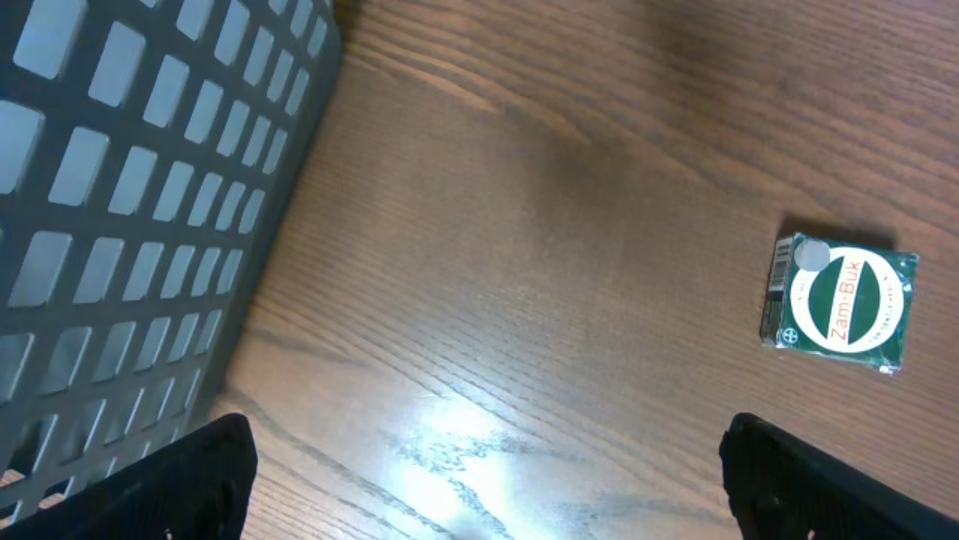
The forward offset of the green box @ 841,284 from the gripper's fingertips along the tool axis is 15.8 cm.
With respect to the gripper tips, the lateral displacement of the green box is 19.2 cm to the right.
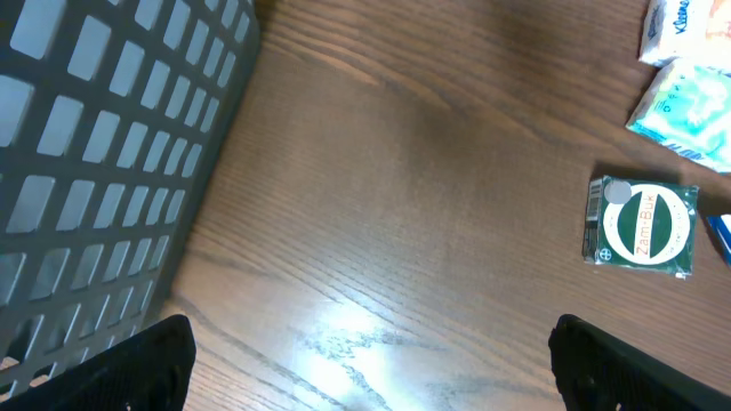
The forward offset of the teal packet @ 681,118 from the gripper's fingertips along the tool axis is 18.3 cm.
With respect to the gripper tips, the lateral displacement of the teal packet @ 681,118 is 21.6 cm to the right.
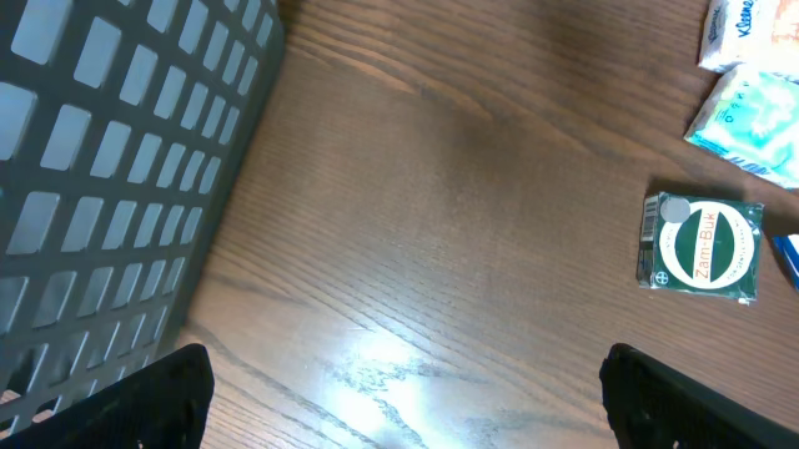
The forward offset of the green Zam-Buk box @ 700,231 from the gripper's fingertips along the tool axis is 15.8 cm.
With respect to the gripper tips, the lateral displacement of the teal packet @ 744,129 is 21.6 cm to the right.
